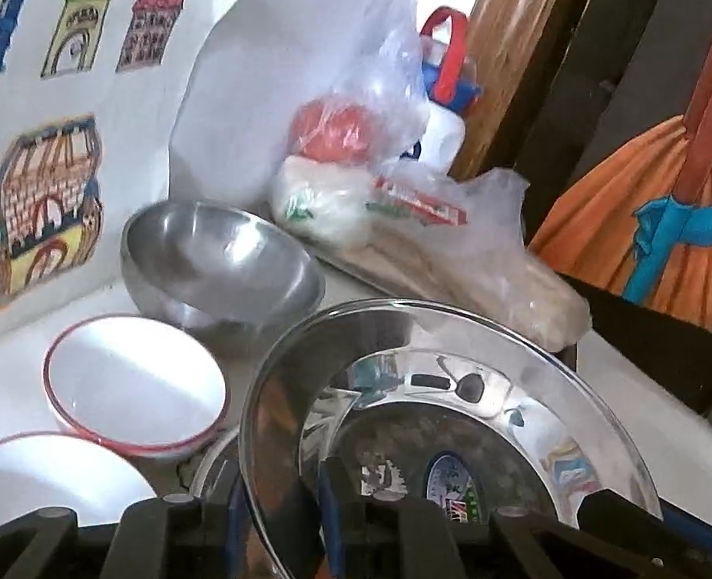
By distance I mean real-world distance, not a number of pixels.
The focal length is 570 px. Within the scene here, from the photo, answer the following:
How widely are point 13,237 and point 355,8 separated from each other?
0.370m

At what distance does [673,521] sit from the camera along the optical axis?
18.4cm

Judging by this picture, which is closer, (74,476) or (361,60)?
(74,476)

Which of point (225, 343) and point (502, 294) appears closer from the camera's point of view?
point (225, 343)

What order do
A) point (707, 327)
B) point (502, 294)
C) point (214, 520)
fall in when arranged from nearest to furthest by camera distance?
point (214, 520) < point (502, 294) < point (707, 327)

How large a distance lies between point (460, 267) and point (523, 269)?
6.0 centimetres

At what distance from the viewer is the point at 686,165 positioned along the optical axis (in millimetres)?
898

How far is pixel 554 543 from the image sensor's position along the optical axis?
0.083m

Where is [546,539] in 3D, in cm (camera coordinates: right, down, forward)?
(3.2, 4.0, 8.4)

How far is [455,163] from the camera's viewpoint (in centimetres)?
63.6

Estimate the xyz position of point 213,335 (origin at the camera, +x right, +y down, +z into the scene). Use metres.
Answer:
(-0.079, 0.025, 0.309)

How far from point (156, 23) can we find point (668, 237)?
1002 millimetres

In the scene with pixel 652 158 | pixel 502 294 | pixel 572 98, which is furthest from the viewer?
pixel 652 158

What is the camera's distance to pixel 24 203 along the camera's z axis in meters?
0.261

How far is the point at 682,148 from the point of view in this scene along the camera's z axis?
878mm

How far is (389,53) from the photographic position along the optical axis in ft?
1.650

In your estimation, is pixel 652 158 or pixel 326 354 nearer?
pixel 326 354

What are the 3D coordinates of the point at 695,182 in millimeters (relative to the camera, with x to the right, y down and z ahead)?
(637, -207, 922)

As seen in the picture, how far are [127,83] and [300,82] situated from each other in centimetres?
21.1

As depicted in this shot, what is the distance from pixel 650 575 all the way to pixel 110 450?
20.9 centimetres

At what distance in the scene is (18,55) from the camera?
0.211m

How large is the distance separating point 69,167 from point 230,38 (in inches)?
5.80

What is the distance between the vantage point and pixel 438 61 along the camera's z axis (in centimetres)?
52.5
